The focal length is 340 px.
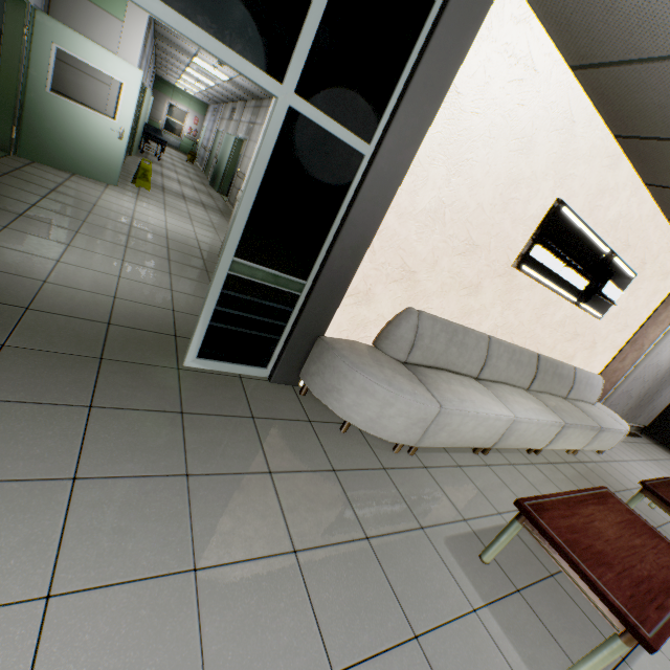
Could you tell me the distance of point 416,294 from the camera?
3.23 meters

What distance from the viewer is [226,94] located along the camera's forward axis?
12.9m

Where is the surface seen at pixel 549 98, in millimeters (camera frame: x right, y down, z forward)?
(1735, -1913, 2715)

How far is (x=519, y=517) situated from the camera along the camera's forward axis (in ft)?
7.04

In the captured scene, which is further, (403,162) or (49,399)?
(403,162)

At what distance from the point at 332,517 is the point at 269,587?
577 millimetres

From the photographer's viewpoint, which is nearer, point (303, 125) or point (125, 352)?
point (303, 125)

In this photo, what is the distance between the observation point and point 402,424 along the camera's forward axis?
8.87ft

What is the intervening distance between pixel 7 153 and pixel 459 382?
7419 millimetres

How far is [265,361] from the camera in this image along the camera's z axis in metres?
3.00

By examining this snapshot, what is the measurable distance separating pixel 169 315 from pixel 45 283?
953 millimetres

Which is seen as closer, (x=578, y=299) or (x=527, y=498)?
(x=527, y=498)

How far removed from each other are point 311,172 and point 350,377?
1.53m

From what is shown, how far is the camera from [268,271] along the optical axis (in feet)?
8.42

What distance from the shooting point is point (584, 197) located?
3496 mm

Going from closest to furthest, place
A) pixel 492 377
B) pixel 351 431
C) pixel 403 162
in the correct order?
1. pixel 403 162
2. pixel 351 431
3. pixel 492 377

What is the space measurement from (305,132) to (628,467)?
24.0ft

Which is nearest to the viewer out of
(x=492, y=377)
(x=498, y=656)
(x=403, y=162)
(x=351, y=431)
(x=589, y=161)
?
(x=498, y=656)

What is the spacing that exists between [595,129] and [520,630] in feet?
13.1

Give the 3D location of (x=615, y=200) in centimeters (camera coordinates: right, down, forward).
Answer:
(311, -150, 372)

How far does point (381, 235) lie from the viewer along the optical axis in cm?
273

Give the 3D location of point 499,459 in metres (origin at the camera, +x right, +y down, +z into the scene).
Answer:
(1.86, 1.40, 3.78)

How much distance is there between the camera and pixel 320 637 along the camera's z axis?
4.78 ft
